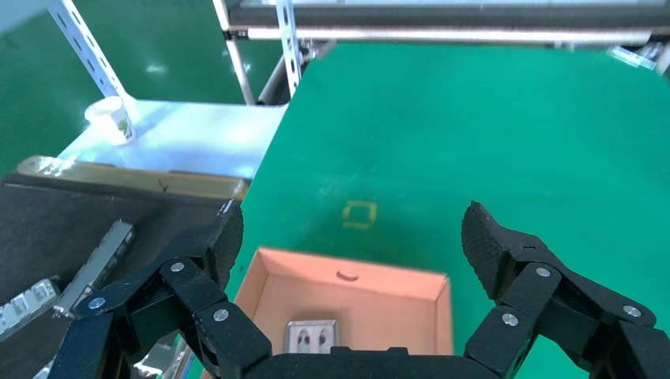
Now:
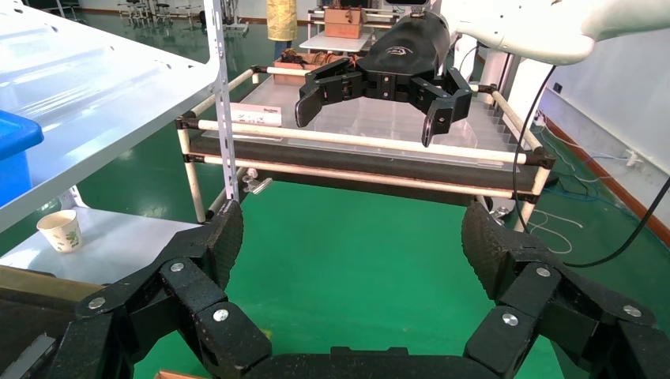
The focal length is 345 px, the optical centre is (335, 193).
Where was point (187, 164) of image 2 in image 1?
[229, 43]
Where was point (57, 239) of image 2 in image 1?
[109, 131]
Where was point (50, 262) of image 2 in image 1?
[108, 155]
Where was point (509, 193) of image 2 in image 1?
[645, 35]
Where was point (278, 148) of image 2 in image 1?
[334, 10]
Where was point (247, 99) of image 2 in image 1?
out of view
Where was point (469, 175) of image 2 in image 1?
[590, 16]
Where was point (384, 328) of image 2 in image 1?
[518, 195]
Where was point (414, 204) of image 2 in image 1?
[524, 53]
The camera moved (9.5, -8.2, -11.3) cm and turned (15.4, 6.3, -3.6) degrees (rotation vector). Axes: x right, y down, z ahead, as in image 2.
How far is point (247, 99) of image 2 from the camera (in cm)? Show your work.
Same point in image 1: out of view, so can't triangulate
Estimated depth ≈ 139.7 cm
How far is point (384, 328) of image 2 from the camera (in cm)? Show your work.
Same point in image 1: (518, 195)
Lens distortion: small
Without the rotation = (518, 195) rotated by (-15.4, -6.3, 3.6) degrees = (475, 298)
Parallax in x = 475 − 384 = 91 px
Pixels from centre = 475 − 335 = 140 px
Depth = (focal length × move right − pixels from centre × move ahead) ÷ parallax = (345 × 9.5 − 140 × (-11.3)) ÷ 91 = (3277.5 − (-1582)) ÷ 91 = 4859.5 ÷ 91 = 53.4 cm
